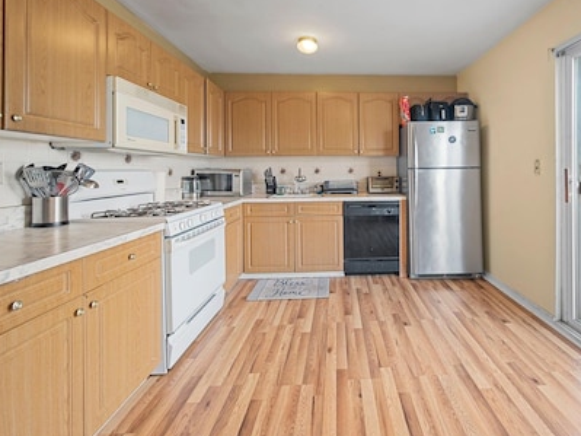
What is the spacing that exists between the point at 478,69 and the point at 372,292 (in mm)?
2597

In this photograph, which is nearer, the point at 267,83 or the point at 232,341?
the point at 232,341

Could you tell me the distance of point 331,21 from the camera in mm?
2598

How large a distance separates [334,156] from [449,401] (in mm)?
3047

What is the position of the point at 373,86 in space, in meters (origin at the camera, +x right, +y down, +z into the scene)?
(1.04, -1.62, 3.98)

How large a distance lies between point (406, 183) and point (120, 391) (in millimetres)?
2880

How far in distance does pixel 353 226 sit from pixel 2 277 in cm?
296

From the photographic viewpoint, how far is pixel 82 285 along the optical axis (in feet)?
4.98

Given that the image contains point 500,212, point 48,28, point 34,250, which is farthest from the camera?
point 500,212

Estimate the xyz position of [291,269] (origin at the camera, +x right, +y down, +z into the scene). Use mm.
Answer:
(63, 528, 3853)

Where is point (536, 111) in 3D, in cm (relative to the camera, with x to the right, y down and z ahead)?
(194, -83, 234)

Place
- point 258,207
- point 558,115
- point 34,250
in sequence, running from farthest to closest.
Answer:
point 258,207 > point 558,115 > point 34,250

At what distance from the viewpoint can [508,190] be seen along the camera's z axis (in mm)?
2837

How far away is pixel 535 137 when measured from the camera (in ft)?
7.80

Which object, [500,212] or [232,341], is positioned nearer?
[232,341]

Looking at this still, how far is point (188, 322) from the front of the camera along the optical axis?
246cm

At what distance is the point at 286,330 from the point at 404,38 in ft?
8.69

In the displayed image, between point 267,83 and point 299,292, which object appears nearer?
point 299,292

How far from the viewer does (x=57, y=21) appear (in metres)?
1.76

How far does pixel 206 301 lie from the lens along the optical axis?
9.00 ft

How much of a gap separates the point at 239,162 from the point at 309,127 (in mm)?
1001

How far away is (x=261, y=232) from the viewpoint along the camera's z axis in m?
3.86

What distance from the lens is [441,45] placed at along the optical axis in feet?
9.72
